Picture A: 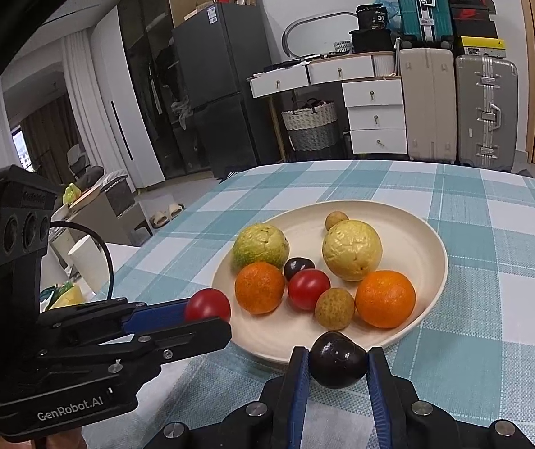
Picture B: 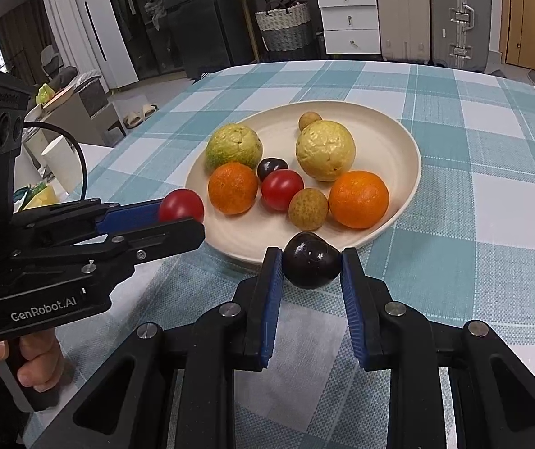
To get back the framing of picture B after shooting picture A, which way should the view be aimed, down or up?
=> down
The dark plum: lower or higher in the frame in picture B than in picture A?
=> higher
